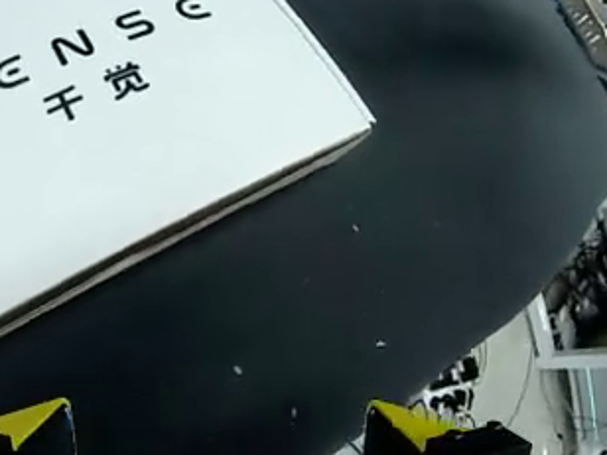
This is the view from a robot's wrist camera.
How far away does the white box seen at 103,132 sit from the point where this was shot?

129 mm.

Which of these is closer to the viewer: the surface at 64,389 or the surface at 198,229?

The surface at 64,389.

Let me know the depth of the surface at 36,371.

126 mm.

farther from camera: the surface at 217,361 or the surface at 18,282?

The surface at 217,361.

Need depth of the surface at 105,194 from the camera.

125 mm.

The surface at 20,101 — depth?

118 mm.

